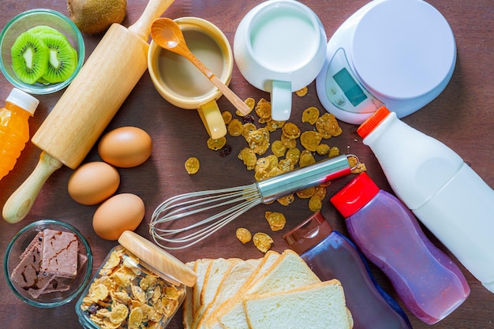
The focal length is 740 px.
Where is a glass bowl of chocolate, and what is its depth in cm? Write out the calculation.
Location: (47, 263)
Endpoints: (12, 290), (83, 237)
Apparent size = sqrt((83 - 12)**2 + (290 - 237)**2) = 89 px
Physical size ~ 8.9 cm
Depth = focal length * physical size / apparent size = 740 * 8.9 / 89 = 74.0 cm
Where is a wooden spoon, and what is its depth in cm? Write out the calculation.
Location: (180, 46)
Endpoints: (154, 21), (248, 113)
Apparent size = sqrt((248 - 154)**2 + (113 - 21)**2) = 132 px
Physical size ~ 12.8 cm
Depth = focal length * physical size / apparent size = 740 * 12.8 / 132 = 71.8 cm
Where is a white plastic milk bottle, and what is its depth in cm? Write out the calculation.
Location: (437, 190)
Endpoints: (374, 113), (492, 291)
Apparent size = sqrt((492 - 374)**2 + (291 - 113)**2) = 214 px
Physical size ~ 21.2 cm
Depth = focal length * physical size / apparent size = 740 * 21.2 / 214 = 73.3 cm
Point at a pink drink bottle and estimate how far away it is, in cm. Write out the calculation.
Location: (402, 250)
Endpoints: (346, 185), (452, 310)
Apparent size = sqrt((452 - 346)**2 + (310 - 185)**2) = 164 px
Physical size ~ 16.7 cm
Depth = focal length * physical size / apparent size = 740 * 16.7 / 164 = 75.4 cm
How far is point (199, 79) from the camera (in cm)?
74.7
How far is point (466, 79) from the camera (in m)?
0.78
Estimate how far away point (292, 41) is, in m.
0.72
